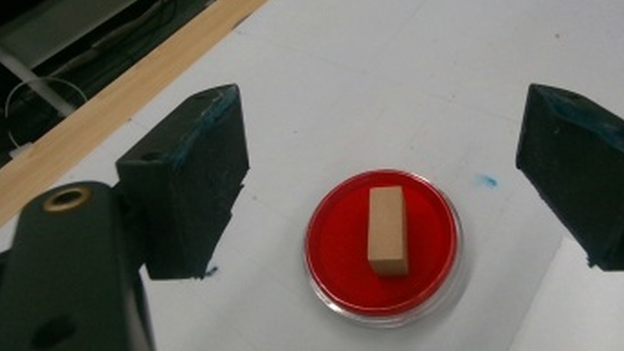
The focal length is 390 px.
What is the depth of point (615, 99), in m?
0.232
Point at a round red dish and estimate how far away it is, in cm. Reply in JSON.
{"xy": [372, 296], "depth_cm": 17.8}
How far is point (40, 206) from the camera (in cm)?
6.6
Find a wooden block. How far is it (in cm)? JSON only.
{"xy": [386, 209], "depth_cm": 17.7}
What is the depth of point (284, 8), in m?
0.371
